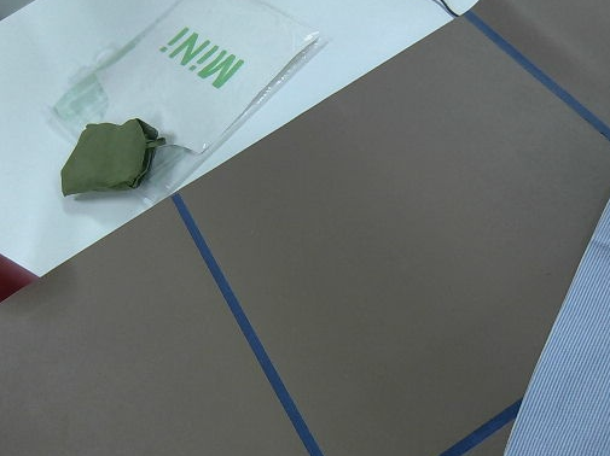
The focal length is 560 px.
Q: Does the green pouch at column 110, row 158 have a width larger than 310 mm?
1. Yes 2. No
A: 2.
